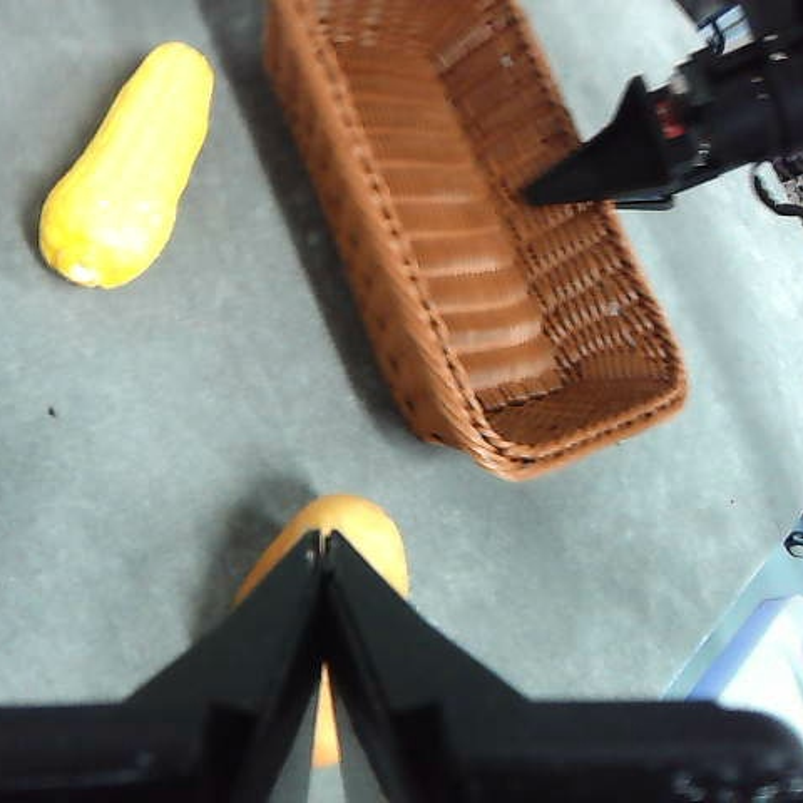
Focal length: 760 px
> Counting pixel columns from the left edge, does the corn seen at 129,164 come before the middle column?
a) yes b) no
a
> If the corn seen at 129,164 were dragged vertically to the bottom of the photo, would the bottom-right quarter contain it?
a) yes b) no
b
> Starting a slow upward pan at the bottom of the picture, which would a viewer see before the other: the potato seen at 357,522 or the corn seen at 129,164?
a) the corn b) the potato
b
